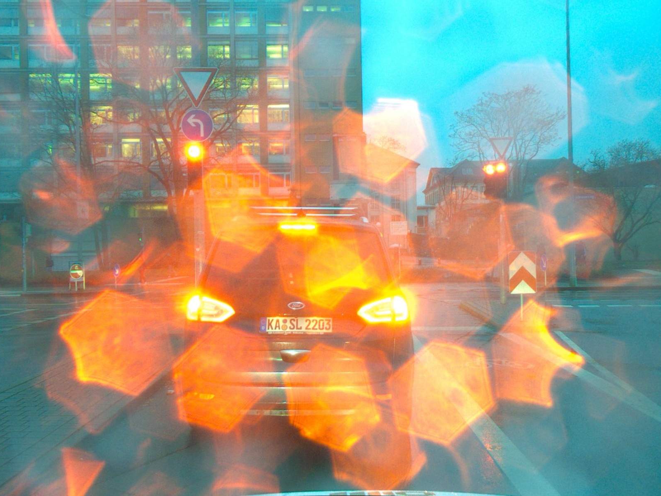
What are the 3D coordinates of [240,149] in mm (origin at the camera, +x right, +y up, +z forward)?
(-1709, 1799, 12755)

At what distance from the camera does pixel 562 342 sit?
39.6 ft

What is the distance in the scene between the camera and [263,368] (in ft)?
15.2

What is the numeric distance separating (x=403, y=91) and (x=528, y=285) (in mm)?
5608

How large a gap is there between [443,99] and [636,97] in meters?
4.85

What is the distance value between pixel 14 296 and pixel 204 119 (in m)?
18.9

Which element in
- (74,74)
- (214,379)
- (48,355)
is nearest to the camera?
(214,379)

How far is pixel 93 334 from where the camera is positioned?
2875 cm

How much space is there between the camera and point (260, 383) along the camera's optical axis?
4.69m

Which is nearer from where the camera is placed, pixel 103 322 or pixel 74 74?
pixel 74 74

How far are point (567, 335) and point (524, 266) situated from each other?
141 cm

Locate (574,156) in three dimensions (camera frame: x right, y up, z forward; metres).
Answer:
(5.54, 1.98, 14.99)

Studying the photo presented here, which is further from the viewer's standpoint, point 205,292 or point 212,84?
point 212,84

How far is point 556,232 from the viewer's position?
1226cm

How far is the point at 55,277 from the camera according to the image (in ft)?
92.7

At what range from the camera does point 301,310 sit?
4651 mm

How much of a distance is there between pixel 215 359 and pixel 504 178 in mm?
8977

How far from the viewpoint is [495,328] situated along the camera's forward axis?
1241cm

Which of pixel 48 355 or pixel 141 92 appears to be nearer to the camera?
pixel 141 92

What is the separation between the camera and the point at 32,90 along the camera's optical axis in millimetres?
11843

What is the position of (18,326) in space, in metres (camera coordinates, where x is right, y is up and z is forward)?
(-12.76, -3.06, 27.66)

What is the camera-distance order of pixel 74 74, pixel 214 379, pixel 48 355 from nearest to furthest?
pixel 214 379 → pixel 74 74 → pixel 48 355

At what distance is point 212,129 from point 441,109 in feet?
18.8
